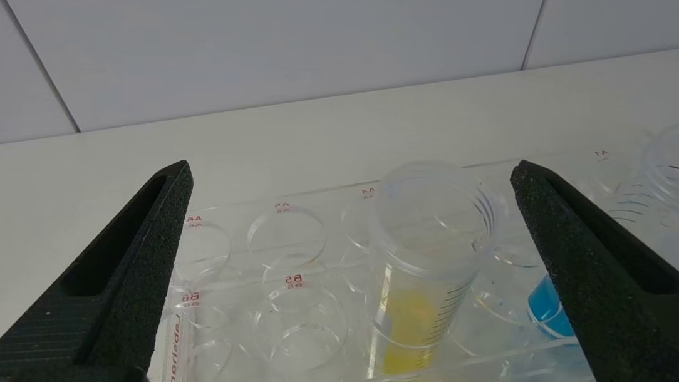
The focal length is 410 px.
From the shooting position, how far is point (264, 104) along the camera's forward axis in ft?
1.154

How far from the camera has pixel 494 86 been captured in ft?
1.212

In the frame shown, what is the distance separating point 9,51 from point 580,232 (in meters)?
0.358

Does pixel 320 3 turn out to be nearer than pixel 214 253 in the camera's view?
No

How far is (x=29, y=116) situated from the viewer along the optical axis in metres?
0.308

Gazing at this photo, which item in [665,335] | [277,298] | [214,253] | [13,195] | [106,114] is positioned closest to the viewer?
[665,335]

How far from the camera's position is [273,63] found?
327 millimetres

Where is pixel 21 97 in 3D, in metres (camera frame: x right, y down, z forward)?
(-0.246, -0.072, 0.297)

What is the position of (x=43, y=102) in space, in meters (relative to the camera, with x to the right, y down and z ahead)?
(-0.234, -0.070, 0.304)

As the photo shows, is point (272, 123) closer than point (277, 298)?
No

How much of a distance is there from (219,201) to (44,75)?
169 millimetres

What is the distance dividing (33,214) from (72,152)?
0.065 meters

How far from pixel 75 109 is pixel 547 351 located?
364 millimetres

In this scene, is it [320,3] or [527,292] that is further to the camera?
[320,3]

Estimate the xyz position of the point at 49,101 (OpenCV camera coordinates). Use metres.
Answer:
(-0.229, -0.070, 0.304)

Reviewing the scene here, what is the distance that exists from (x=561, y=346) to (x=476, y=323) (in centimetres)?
4.0

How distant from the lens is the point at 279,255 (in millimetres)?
242

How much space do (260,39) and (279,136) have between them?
77 millimetres

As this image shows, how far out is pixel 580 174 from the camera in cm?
28.9

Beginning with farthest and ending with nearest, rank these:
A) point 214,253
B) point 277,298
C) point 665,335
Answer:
1. point 214,253
2. point 277,298
3. point 665,335

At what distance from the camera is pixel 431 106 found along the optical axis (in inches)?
13.74

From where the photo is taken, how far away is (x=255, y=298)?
0.726 feet

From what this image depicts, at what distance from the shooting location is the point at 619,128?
0.325 metres
